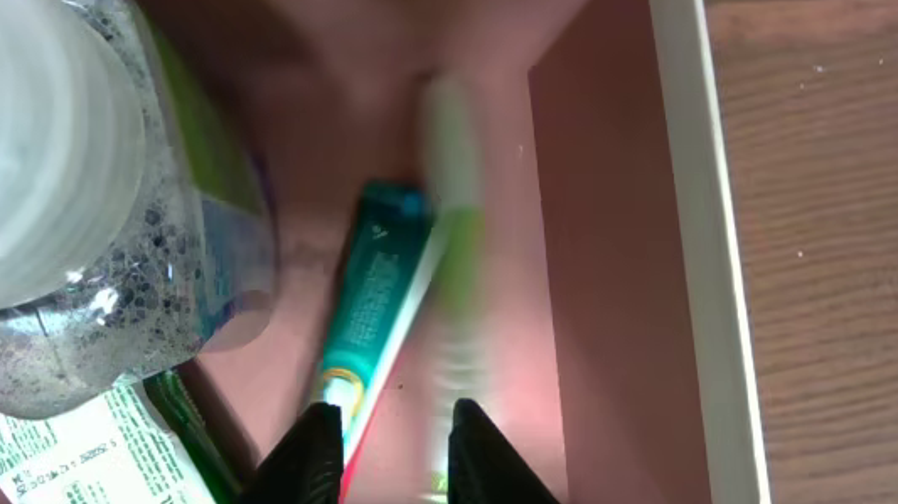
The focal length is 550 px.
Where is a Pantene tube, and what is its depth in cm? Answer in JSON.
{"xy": [398, 248], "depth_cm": 17.4}
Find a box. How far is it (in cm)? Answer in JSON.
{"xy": [315, 17], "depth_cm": 18.8}
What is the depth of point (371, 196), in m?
0.180
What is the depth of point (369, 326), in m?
0.171
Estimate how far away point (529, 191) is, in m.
0.186
